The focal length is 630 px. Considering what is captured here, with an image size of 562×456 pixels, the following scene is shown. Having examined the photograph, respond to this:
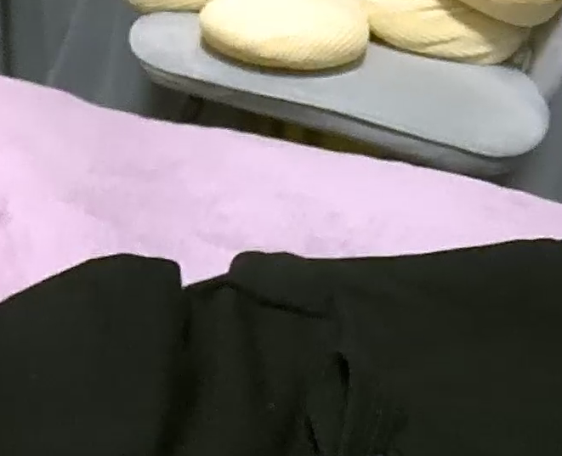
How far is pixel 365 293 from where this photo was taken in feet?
0.744

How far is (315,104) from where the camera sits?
1.935 feet

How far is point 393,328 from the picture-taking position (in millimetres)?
215

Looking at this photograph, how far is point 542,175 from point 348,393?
94.4cm

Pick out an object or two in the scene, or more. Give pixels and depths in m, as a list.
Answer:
- black long-sleeved garment [555, 362]: 0.212 m

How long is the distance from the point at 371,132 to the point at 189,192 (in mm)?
303

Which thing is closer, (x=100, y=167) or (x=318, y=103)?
(x=100, y=167)

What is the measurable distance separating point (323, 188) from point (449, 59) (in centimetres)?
41.1

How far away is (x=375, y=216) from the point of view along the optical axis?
0.315m

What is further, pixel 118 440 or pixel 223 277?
pixel 223 277

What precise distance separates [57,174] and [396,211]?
0.168m

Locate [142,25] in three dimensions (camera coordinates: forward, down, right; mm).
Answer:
(691, -231, -158)

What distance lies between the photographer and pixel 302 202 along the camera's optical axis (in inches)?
12.59

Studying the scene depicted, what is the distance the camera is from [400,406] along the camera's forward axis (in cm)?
18.1

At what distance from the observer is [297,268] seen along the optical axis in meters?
0.231

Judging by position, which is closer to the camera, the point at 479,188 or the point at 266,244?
the point at 266,244

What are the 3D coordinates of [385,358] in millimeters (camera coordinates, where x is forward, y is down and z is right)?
(200, 41, 33)

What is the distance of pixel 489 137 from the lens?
582mm
